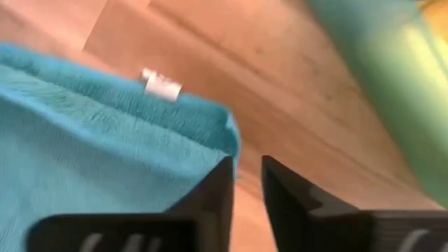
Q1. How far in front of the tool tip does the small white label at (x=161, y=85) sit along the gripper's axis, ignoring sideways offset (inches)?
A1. 1.9 inches

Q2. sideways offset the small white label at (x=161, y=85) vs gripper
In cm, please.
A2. 5.3 centimeters to the left

